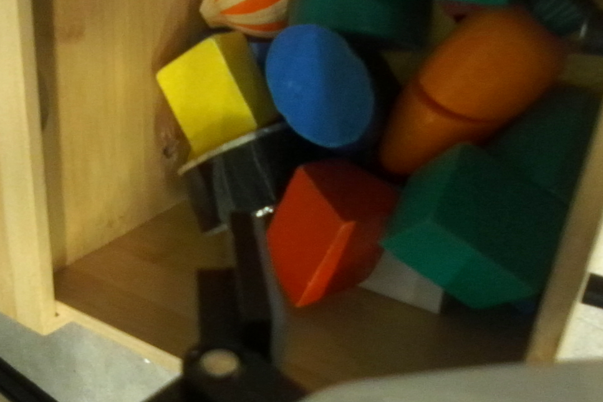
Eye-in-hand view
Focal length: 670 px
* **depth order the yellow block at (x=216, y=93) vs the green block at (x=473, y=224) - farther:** the yellow block
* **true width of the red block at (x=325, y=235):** 4 cm
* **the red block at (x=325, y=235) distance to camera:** 22 cm
